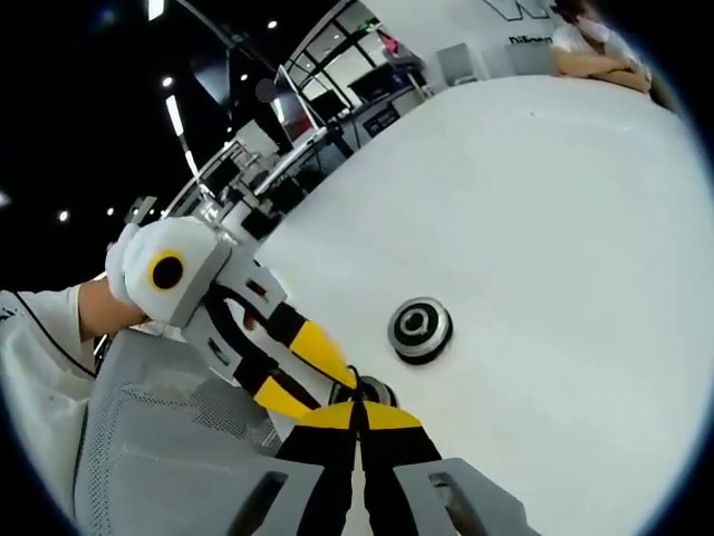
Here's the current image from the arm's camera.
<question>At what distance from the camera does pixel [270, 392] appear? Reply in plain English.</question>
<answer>From the lens, pixel [270, 392] is about 124mm away.</answer>
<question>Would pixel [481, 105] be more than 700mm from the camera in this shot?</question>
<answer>Nope</answer>
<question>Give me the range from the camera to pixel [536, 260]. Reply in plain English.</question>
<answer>Pixel [536, 260] lies at roughly 138mm from the camera.</answer>
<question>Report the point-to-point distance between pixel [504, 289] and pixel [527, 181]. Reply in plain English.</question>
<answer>The vector from pixel [504, 289] to pixel [527, 181] has a length of 141mm.</answer>
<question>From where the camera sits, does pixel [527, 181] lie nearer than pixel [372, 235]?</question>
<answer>Yep</answer>
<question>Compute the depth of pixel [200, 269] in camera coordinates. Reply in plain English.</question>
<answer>The distance between the lens and pixel [200, 269] is 134mm.</answer>
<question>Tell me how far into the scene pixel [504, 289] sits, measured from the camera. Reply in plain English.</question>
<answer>The range from the camera to pixel [504, 289] is 143mm.</answer>
